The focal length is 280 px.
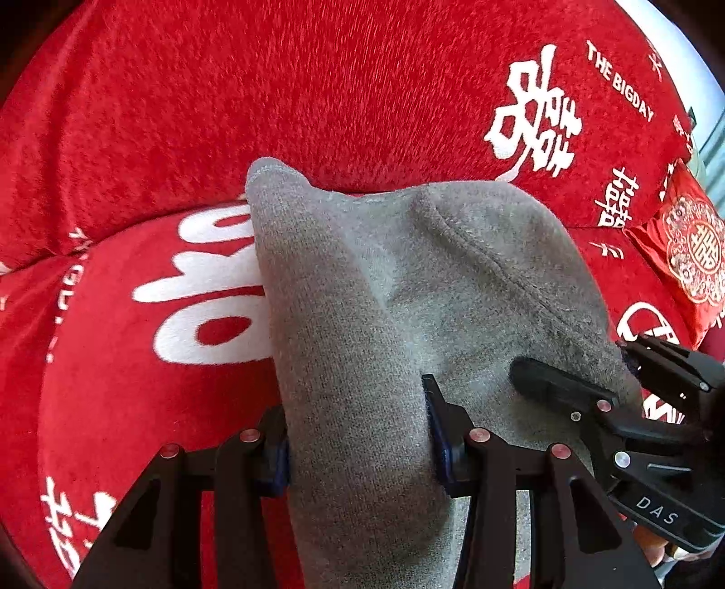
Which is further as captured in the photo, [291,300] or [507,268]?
[507,268]

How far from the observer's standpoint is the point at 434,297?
0.467ft

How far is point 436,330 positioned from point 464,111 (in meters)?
0.23

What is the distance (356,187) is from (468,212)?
165 millimetres

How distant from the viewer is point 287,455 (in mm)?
75

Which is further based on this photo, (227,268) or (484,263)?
(227,268)

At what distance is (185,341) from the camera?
0.18m

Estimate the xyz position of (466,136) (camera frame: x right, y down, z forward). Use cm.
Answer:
(10.6, -18.1, 23.9)

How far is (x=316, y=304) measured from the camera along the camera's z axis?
10.1cm

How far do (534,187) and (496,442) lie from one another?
15.16 inches

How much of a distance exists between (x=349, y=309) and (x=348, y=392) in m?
0.03

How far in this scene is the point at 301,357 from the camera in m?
0.09

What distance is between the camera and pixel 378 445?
78 millimetres

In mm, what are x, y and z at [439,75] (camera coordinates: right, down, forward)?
(68, -215, 184)

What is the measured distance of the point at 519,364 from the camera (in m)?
0.12

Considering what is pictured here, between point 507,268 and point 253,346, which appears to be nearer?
point 507,268

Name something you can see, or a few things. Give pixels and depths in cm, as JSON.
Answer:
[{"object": "grey garment", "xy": [408, 295], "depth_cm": 14.3}, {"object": "red sofa cover", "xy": [135, 385], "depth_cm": 15.4}]

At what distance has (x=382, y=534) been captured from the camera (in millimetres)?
62
